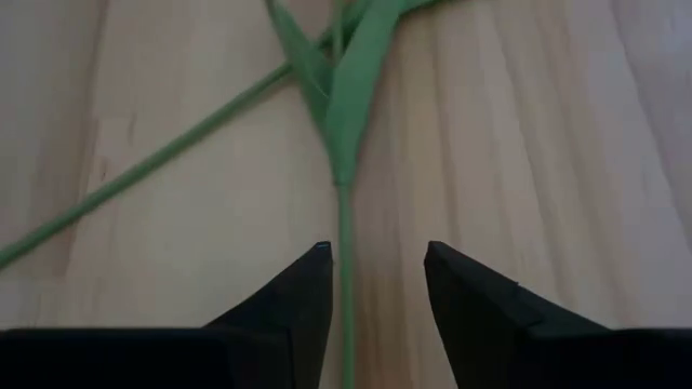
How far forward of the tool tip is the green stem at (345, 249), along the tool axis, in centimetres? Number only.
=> 3.0
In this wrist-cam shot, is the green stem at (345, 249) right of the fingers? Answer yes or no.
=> no
